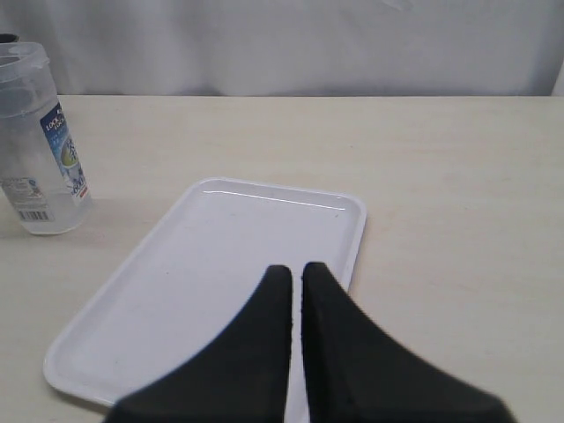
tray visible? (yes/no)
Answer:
yes
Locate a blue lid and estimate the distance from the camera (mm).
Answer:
not found
